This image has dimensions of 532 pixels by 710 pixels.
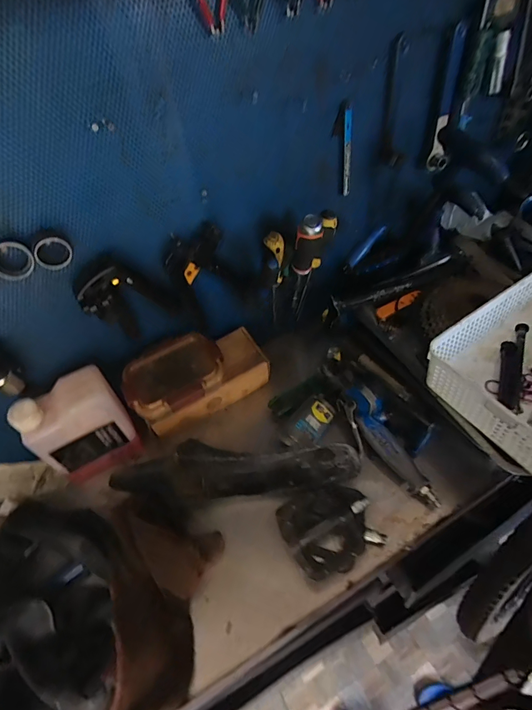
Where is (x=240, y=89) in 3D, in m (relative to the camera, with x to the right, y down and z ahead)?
(-0.029, -0.300, 0.454)

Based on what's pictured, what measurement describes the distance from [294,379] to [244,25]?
0.549 meters

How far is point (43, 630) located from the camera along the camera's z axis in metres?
0.482

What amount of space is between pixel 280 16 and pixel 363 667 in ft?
4.636

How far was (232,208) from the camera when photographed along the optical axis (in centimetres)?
54.6

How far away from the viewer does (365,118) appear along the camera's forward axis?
23.15 inches

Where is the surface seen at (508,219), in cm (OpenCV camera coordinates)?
(49.0, -27.4, 81.2)

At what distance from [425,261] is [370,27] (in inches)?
14.86

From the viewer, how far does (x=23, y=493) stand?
0.630 meters

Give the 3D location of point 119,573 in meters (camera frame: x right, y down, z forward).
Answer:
(-0.183, 0.272, 0.501)

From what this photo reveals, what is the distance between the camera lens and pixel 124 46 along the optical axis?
379 mm

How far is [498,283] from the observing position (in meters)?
0.711

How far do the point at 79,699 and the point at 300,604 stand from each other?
261mm

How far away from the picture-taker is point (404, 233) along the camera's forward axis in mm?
740

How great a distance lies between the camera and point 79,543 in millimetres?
517

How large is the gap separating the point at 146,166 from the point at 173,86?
0.280 feet

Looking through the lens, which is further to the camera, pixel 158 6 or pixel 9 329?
pixel 9 329

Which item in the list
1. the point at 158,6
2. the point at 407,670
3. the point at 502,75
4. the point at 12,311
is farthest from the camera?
the point at 407,670

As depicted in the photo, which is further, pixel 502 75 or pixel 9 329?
pixel 502 75

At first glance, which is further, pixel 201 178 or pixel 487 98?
pixel 487 98

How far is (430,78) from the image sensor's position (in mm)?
653

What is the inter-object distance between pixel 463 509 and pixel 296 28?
637mm

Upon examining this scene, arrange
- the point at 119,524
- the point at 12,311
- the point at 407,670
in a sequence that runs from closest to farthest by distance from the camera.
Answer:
the point at 12,311, the point at 119,524, the point at 407,670
